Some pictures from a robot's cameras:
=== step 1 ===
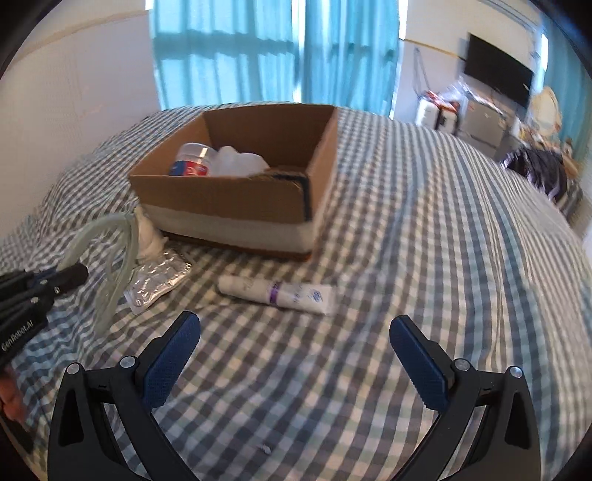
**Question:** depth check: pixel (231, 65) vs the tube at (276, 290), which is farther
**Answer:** Pixel (231, 65).

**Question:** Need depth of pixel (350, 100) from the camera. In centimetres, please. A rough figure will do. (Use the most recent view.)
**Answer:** Approx. 187 centimetres.

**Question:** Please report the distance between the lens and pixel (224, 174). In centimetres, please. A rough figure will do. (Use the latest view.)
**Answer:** Approx. 26 centimetres.

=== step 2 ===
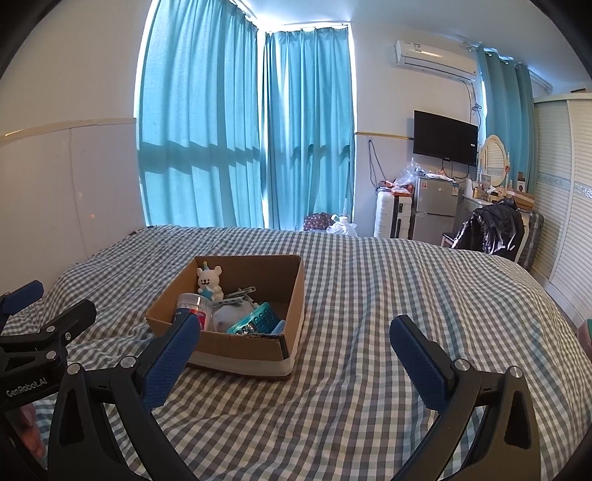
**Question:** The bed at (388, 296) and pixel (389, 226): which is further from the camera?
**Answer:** Pixel (389, 226).

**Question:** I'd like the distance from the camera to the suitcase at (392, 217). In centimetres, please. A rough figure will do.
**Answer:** Approx. 175 centimetres.

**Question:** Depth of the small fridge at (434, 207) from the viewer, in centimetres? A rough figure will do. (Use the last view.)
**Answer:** Approx. 165 centimetres.

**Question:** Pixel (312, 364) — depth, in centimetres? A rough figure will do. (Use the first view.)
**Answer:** Approx. 16 centimetres.

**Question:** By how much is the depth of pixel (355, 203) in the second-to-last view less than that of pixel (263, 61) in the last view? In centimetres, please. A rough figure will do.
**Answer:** 150 centimetres.

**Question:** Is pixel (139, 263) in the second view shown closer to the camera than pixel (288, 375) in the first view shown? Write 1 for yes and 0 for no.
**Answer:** 0

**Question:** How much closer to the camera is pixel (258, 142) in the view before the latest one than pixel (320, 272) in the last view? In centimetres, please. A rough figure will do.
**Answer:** 21 centimetres.

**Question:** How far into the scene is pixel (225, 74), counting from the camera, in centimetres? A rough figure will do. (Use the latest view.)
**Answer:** Approx. 126 centimetres.

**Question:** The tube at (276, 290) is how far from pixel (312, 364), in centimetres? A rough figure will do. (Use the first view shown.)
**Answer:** Approx. 8 centimetres.

